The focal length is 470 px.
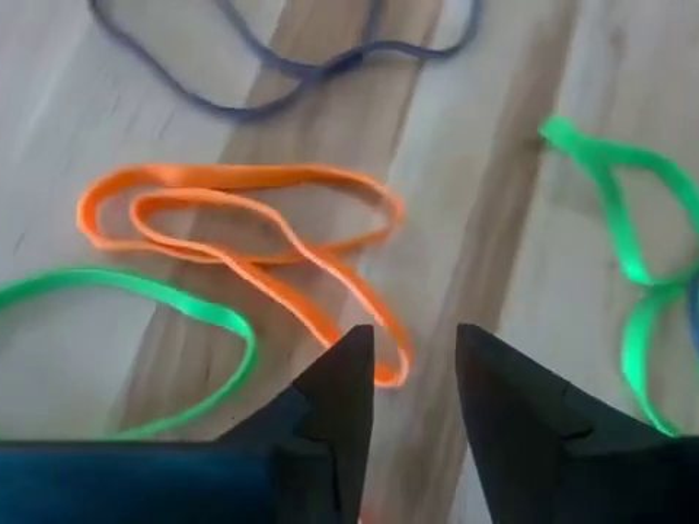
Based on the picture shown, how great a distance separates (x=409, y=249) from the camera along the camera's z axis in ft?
0.430

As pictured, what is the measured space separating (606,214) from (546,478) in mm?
107

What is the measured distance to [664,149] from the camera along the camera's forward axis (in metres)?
0.151

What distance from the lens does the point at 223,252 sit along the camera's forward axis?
0.120 metres

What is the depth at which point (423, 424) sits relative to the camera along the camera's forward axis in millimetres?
123

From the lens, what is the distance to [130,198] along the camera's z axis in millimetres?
122

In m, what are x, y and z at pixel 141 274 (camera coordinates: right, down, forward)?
(-0.051, 0.003, 0.119)

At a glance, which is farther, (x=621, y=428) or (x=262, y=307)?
(x=262, y=307)

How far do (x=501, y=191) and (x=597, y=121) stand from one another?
44 mm

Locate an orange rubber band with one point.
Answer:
(251,230)

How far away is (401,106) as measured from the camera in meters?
0.139

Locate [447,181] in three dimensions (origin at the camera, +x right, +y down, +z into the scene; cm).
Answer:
(2.9, -2.4, 13.7)

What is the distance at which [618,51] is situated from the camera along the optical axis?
156mm

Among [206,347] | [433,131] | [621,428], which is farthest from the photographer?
[433,131]

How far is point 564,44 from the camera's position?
153 mm

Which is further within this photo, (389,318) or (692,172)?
(692,172)

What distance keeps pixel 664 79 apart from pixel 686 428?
11.6 centimetres

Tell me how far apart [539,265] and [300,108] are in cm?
8.3
